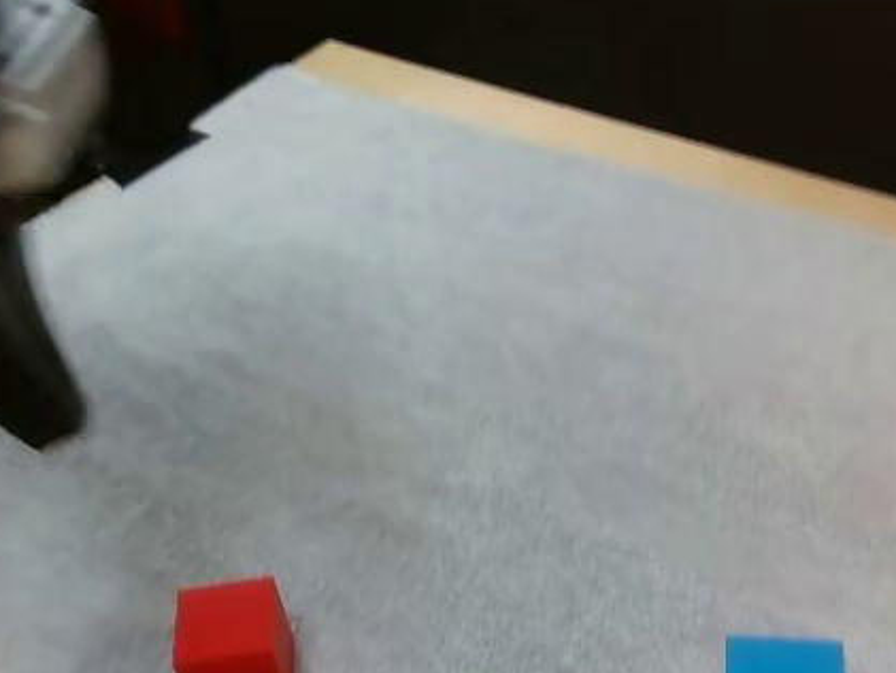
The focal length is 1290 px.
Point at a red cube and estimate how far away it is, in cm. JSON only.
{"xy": [230, 642], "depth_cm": 49.8}
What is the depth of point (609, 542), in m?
0.559
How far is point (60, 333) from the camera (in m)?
0.724
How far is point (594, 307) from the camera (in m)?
0.673
